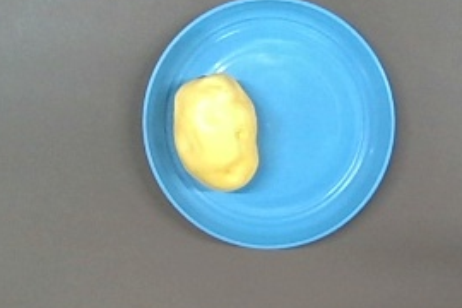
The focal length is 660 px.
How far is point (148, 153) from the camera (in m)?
0.525
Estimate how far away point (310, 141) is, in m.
0.547
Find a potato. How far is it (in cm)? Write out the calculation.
Location: (216, 130)
Endpoints: (212, 74), (219, 191)
Size in the image = √((219 - 212)² + (191 - 74)²) = 117 px
Physical size ≈ 8.9 cm
Distance = focal length · physical size / size in the image = 660 · 8.9 / 117 = 50.2 cm
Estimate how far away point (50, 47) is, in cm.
53.1
